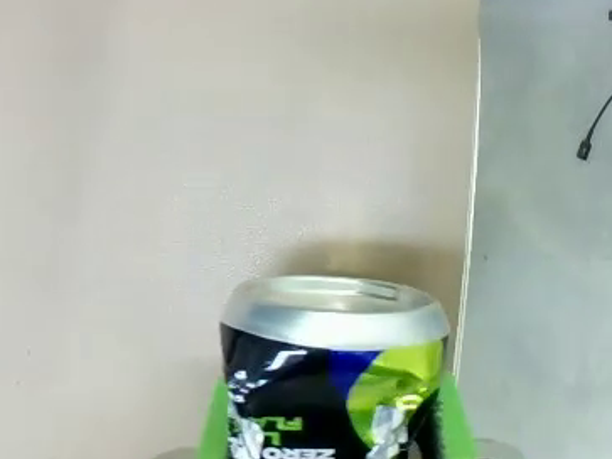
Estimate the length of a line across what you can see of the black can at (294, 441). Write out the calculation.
Physical size ≈ 3.6 cm
Edge pixels: (230, 441), (410, 441)
Size in the image = 410 - 230 = 180 px
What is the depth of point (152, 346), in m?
0.174
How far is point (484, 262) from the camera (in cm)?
100.7
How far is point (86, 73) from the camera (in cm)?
16.6
